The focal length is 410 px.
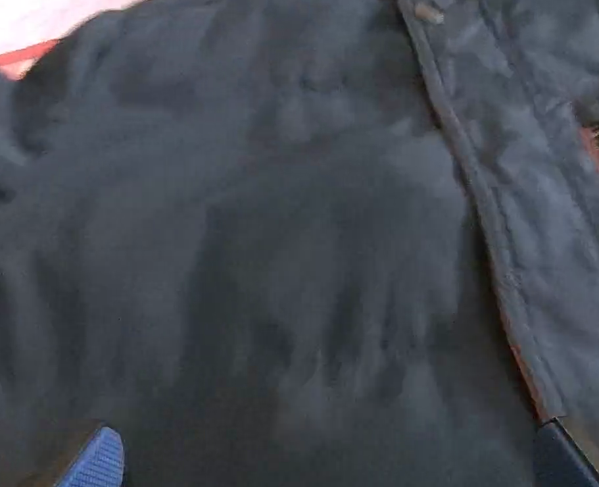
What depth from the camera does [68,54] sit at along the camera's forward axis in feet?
0.777

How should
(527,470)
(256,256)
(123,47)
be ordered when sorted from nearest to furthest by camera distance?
(527,470), (256,256), (123,47)

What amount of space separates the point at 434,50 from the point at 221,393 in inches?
8.32

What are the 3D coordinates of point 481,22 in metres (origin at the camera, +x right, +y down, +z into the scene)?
(0.115, -0.145, 0.245)

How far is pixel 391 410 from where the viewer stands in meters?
0.146

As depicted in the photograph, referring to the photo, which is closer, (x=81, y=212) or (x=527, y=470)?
(x=527, y=470)

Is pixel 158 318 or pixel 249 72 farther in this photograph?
pixel 249 72

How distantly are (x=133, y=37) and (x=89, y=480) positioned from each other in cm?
25.4

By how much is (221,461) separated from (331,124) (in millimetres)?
156

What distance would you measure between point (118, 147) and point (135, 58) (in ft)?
0.231

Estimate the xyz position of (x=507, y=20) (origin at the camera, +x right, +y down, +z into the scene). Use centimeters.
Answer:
(13.5, -15.0, 24.6)

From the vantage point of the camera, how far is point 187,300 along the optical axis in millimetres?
170

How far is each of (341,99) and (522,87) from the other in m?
0.104

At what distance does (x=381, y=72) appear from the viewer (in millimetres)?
226

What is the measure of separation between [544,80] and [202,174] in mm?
196

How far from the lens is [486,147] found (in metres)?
0.196

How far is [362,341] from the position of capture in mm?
160

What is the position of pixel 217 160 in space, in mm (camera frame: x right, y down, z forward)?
(-38, -39, 202)

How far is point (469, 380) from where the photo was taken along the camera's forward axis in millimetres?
150

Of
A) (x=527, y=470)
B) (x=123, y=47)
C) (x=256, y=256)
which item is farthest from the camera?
(x=123, y=47)

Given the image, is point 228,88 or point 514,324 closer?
point 514,324

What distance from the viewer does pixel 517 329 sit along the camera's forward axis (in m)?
0.151

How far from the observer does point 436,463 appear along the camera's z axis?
134mm
